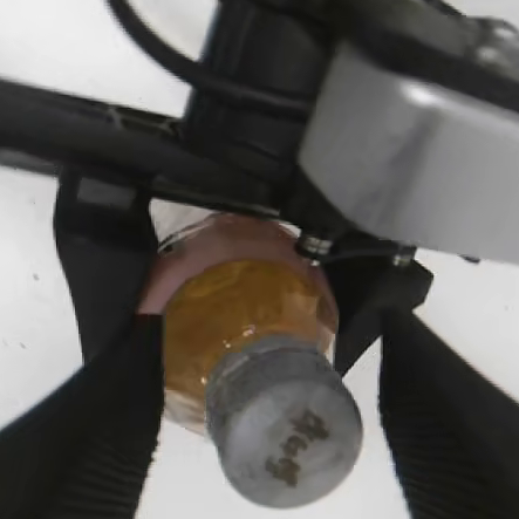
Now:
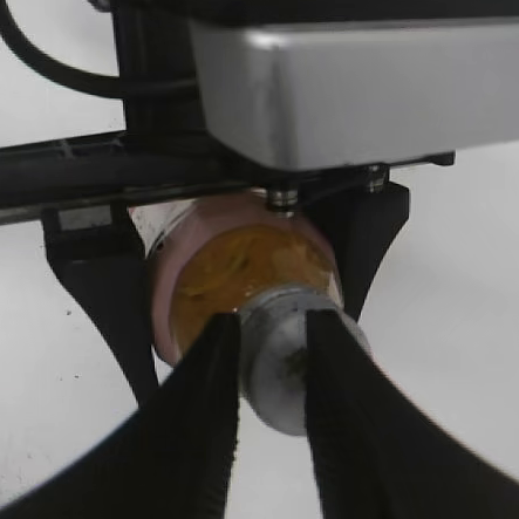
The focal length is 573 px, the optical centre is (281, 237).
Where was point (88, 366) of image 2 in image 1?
[37, 338]
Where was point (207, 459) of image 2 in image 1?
on the gripper
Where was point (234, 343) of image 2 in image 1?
on the gripper
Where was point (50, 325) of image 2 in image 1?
[14, 285]
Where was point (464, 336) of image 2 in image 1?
hidden
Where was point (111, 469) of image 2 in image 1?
on the gripper
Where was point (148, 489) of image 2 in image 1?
on the gripper
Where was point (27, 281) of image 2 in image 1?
[6, 235]
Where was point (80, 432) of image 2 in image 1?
[4, 403]
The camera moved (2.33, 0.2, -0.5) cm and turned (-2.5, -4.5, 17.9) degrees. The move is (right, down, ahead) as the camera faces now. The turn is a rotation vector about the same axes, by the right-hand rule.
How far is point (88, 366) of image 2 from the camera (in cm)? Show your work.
Match in image 1: (37, 338)
Lens distortion: small
Corrected for the turn = (37, 338) rotated by (2.5, 4.5, -17.9) degrees = (127, 371)
Shift in x = 127 - 88 = 39 px
Pixels from centre = 127 - 281 = -154 px
Depth = (focal length * move right - pixels from centre * move ahead) / shift = (573 * 2.33 - (-154) * (-0.5)) / 39 = (1335.09 - 77) / 39 = 1258.09 / 39 = 32.3 cm
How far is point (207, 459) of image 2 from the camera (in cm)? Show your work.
Match in image 1: it moves with the camera, so can't triangulate
Estimated depth ~ 7.6 cm
